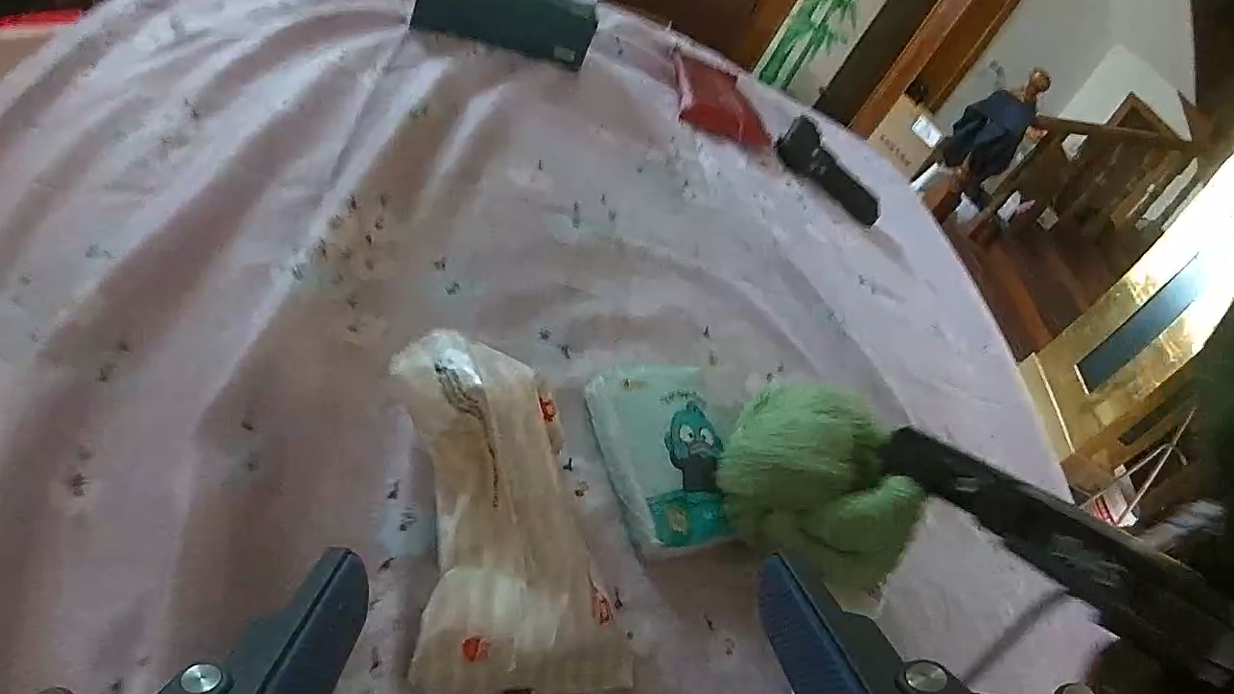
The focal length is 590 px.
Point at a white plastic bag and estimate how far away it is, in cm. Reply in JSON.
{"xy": [518, 613], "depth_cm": 16.7}
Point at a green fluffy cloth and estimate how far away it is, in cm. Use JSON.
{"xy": [800, 475], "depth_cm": 20.0}
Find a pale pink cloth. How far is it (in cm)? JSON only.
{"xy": [97, 402], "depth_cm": 16.3}
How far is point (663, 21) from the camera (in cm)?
71.1
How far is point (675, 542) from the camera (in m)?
0.209
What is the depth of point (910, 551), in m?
0.270
